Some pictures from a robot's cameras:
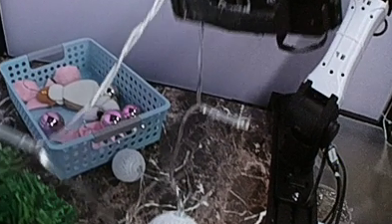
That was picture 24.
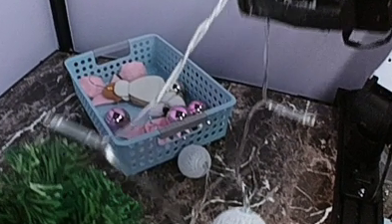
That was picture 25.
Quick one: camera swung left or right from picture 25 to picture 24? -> right
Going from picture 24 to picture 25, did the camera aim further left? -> yes
